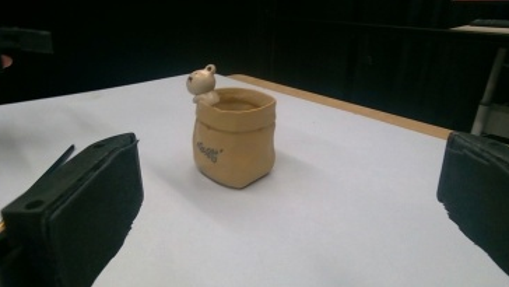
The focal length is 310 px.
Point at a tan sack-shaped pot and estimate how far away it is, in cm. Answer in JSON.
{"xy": [235, 123], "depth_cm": 26.1}
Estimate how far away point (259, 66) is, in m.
1.635
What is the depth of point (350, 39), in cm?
155.4
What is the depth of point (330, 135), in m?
0.407
